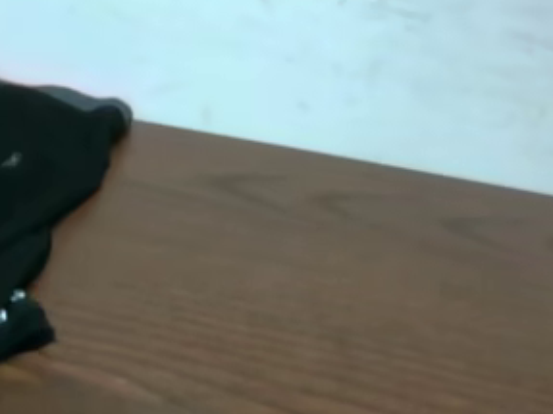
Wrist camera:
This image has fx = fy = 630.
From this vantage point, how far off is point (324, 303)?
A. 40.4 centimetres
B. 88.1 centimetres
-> A
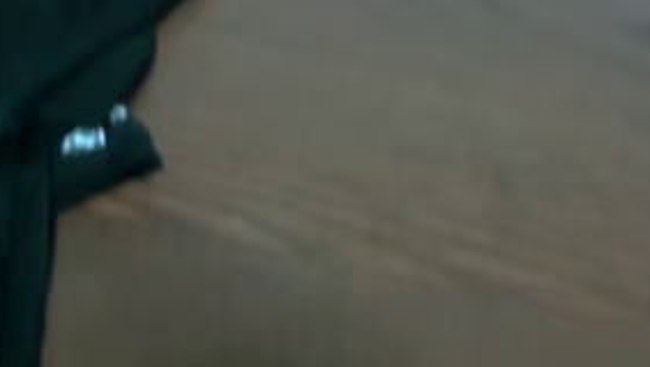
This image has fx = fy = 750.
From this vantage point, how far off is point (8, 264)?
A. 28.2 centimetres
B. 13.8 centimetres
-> A
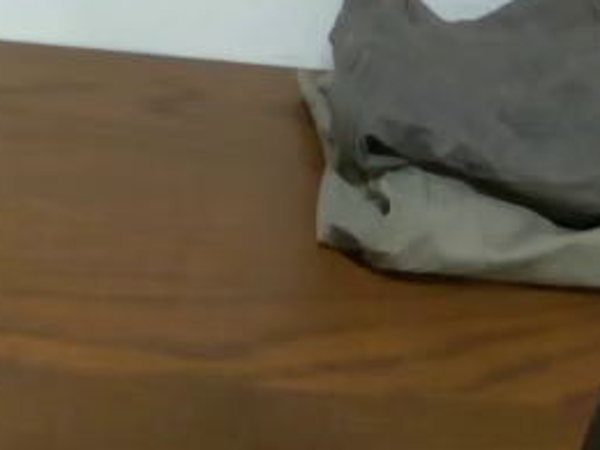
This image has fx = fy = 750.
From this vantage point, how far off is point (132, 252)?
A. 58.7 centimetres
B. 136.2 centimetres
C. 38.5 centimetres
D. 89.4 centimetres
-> C
